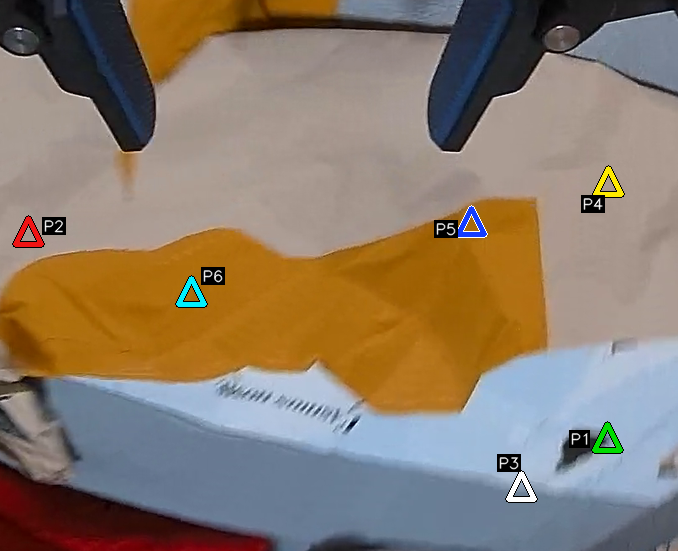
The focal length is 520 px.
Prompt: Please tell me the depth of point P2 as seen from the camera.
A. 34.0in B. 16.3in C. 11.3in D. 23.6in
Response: C

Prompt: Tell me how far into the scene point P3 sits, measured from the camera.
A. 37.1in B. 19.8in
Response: B

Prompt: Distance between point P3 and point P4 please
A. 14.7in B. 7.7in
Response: A

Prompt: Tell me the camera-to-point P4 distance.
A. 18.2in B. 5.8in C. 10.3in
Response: C

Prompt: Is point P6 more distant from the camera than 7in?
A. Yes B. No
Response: A

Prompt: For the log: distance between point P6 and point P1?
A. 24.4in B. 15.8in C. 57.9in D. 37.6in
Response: B

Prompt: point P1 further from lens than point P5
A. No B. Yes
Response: B

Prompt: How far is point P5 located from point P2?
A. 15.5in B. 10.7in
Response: B

